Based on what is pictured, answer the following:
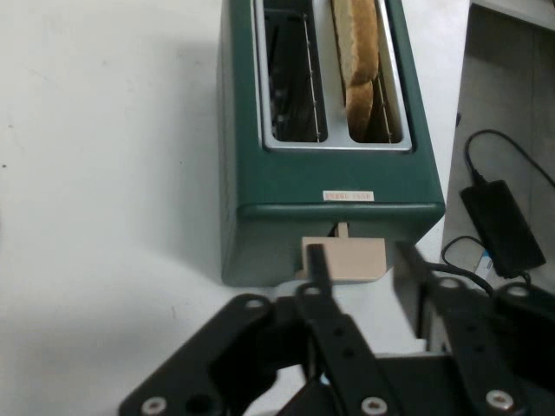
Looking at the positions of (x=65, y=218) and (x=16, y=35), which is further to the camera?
(x=16, y=35)

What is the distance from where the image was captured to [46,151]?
459 mm

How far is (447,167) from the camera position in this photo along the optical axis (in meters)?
0.515

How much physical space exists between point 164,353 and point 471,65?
1.171 metres

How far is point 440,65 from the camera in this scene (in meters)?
0.574

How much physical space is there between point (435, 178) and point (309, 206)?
3.23 inches

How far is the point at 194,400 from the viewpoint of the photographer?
10.5 centimetres

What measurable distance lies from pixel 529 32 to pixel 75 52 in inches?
50.16

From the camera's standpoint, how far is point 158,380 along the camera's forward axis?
110 millimetres

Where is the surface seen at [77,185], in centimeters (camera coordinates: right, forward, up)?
(-17.1, 45.0, 1.9)

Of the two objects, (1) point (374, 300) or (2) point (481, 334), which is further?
(1) point (374, 300)

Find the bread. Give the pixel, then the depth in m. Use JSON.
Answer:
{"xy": [356, 61], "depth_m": 0.303}

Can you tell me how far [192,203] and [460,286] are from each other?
33.7 centimetres

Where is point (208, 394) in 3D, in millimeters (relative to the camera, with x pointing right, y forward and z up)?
(-14, 105, -37)

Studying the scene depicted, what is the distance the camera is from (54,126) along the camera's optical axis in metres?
0.470

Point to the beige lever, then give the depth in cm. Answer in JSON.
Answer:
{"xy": [345, 259], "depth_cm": 30.3}

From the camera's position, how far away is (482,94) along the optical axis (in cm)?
128.6

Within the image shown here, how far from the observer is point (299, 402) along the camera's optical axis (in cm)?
10.4
